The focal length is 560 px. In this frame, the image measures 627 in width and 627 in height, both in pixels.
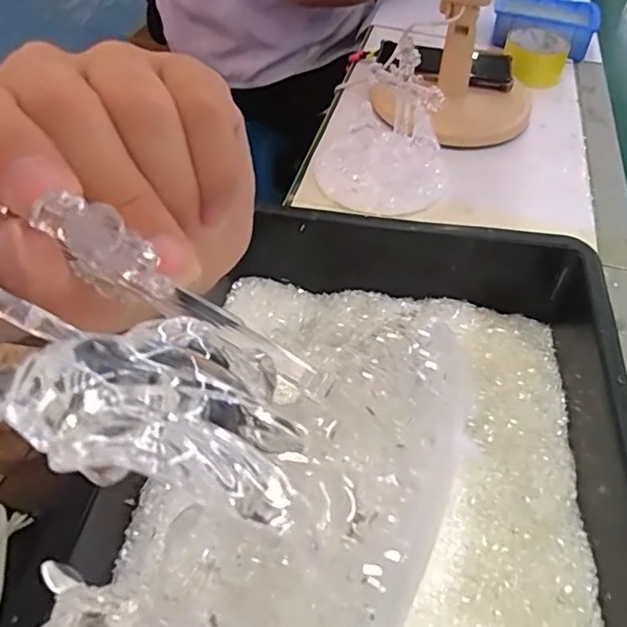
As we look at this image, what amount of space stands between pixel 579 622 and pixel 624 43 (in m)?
1.425

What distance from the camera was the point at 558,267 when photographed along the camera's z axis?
38.1 cm

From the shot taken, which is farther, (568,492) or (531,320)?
(531,320)

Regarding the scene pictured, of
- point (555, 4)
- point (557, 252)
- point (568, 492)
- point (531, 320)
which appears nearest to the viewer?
point (568, 492)

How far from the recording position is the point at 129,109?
153 millimetres

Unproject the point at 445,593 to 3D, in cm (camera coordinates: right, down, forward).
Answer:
(7.2, 14.7, 30.4)

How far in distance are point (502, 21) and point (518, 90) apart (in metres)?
0.171

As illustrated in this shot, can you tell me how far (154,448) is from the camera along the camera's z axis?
0.135m

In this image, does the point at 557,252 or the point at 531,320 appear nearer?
the point at 557,252

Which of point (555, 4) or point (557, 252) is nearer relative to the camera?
point (557, 252)

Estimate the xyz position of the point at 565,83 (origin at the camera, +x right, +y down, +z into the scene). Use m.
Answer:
(0.346, -0.317, 0.708)

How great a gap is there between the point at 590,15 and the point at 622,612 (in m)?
0.767

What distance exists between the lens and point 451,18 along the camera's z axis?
535 millimetres

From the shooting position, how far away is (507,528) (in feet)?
1.062

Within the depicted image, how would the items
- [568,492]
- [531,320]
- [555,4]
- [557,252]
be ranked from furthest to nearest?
1. [555,4]
2. [531,320]
3. [557,252]
4. [568,492]

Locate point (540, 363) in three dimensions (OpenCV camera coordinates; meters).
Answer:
(0.161, 0.035, 0.381)

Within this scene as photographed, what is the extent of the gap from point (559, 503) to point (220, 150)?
0.285 m

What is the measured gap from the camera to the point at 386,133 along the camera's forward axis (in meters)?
0.596

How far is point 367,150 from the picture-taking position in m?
0.564

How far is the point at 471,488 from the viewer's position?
0.340 meters

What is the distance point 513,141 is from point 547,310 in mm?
277

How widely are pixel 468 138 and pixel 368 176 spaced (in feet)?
0.477

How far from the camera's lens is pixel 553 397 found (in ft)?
1.198
